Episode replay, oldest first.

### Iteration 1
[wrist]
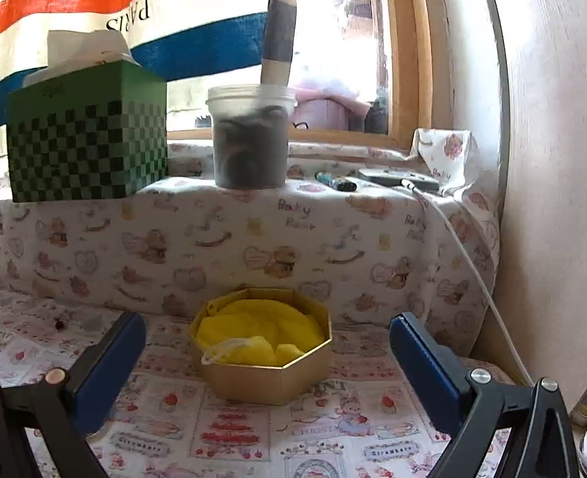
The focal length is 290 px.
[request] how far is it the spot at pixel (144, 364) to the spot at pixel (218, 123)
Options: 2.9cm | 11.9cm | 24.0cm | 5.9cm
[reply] 24.0cm
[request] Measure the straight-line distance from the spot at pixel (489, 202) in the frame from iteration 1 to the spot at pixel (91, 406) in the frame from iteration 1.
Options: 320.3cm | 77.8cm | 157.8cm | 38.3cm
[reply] 38.3cm

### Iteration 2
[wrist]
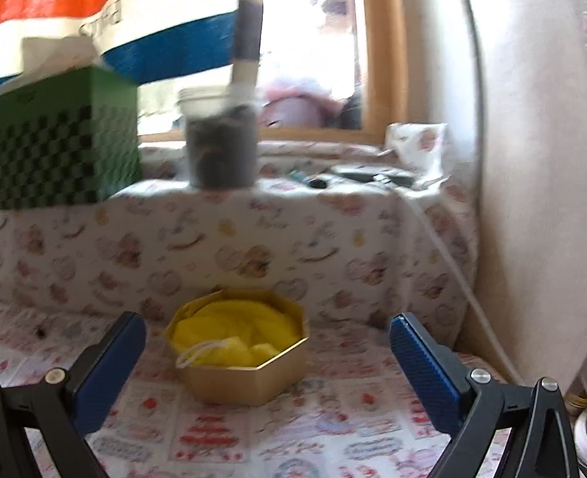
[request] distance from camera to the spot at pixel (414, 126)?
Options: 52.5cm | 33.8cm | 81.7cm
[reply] 33.8cm
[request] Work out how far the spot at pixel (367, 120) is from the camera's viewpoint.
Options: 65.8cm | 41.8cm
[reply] 41.8cm
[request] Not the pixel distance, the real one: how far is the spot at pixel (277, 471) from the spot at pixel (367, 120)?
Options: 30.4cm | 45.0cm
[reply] 45.0cm
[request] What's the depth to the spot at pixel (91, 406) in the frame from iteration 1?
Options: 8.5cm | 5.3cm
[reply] 5.3cm

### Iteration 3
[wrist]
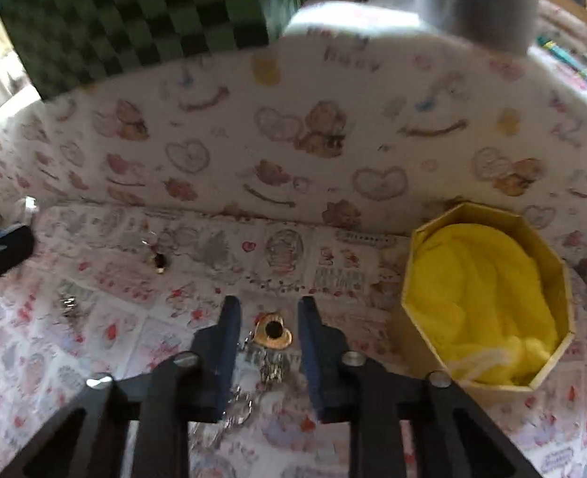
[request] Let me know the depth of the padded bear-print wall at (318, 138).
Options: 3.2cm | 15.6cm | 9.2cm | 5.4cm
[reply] 15.6cm
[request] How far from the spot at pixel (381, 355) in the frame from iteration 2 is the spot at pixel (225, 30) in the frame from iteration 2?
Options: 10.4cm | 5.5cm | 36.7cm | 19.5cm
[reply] 36.7cm
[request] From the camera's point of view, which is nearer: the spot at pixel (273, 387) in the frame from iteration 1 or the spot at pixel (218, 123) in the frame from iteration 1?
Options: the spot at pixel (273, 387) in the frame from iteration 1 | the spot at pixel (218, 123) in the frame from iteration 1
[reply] the spot at pixel (273, 387) in the frame from iteration 1
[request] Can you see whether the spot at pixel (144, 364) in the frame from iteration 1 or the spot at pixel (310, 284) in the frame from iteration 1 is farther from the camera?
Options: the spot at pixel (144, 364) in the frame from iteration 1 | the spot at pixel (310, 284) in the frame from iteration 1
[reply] the spot at pixel (310, 284) in the frame from iteration 1
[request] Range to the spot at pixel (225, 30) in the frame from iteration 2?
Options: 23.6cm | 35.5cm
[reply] 23.6cm
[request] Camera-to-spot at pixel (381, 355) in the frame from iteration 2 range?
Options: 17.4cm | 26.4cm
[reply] 26.4cm
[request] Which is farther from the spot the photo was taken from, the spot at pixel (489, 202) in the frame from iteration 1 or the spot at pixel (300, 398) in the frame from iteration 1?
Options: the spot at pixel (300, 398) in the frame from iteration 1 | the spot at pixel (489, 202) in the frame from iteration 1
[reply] the spot at pixel (489, 202) in the frame from iteration 1
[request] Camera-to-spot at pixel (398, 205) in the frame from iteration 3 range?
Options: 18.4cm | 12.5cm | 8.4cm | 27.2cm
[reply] 18.4cm
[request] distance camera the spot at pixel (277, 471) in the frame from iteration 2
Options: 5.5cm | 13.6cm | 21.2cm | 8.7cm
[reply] 13.6cm
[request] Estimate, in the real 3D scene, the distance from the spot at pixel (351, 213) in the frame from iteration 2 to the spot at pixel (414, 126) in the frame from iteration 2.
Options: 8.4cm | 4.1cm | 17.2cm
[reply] 17.2cm
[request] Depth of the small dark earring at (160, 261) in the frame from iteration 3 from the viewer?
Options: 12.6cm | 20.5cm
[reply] 20.5cm
